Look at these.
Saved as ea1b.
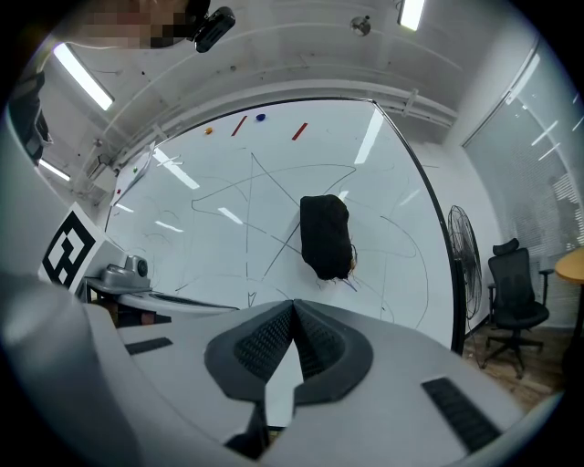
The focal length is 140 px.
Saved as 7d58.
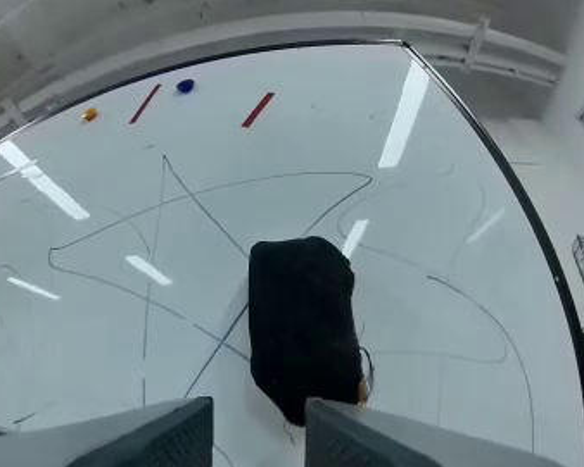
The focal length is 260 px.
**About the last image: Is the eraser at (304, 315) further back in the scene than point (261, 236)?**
no

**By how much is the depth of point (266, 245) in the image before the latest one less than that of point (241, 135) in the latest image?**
0.072 m

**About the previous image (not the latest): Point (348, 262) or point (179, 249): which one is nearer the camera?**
point (348, 262)

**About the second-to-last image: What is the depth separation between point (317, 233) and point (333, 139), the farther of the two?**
about 0.101 m

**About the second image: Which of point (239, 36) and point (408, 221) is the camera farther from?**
point (239, 36)

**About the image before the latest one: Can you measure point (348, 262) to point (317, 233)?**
about 0.059 m

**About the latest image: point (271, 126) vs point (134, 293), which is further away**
point (271, 126)

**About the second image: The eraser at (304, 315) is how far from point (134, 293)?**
about 0.164 m

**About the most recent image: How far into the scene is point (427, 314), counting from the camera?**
about 0.202 m

